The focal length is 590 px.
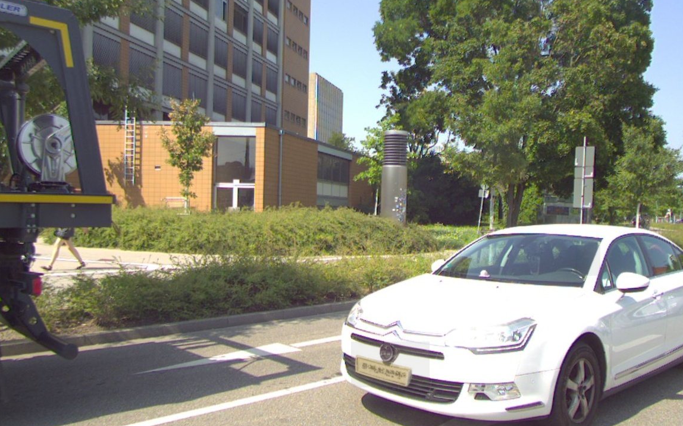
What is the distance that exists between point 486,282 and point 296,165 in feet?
82.7

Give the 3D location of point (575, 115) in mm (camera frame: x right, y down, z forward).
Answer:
(11754, -4721, 30450)

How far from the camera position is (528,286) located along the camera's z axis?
14.8ft

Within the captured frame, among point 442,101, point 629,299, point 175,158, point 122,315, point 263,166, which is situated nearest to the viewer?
point 629,299

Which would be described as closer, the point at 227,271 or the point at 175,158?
the point at 227,271

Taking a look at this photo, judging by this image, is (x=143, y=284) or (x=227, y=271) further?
(x=227, y=271)

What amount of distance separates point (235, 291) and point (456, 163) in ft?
24.3

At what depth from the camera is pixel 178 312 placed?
8.16 meters

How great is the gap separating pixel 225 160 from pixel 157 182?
332cm

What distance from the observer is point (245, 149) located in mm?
30620

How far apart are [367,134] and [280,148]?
4.14 m

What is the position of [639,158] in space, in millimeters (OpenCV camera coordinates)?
(11273, -1984, 23007)

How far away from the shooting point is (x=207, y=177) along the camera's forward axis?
26.7m

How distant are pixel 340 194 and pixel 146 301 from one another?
28.6 m

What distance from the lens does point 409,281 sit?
16.7 ft

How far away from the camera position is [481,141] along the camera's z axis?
14687 mm

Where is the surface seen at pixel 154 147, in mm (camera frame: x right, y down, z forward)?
(-8757, -2933, 27178)

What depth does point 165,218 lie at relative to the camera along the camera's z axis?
19.4 m

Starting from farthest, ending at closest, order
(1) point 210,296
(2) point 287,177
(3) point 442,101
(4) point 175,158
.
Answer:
(3) point 442,101 → (2) point 287,177 → (4) point 175,158 → (1) point 210,296

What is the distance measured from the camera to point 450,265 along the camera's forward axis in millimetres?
5772

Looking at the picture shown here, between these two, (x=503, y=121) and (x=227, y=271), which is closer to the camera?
(x=227, y=271)

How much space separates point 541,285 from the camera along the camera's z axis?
4.53 metres

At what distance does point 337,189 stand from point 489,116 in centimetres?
2153
